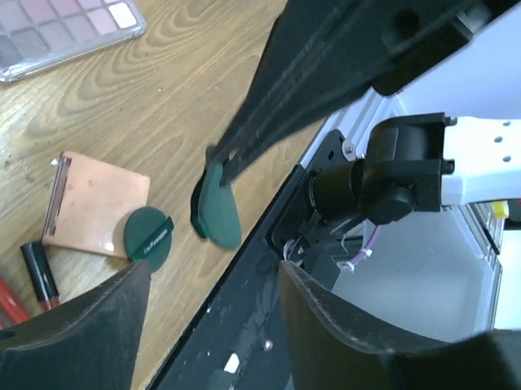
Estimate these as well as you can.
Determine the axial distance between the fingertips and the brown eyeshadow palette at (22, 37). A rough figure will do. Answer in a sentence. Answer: Ignoring sideways offset, the brown eyeshadow palette at (22, 37) is ahead of the fingertips along the tool axis by 18 cm.
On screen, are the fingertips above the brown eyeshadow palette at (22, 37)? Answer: No.
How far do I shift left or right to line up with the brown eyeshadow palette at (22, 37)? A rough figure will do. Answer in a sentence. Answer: The lateral shift required before the jaws line up with the brown eyeshadow palette at (22, 37) is 14 cm to the left.
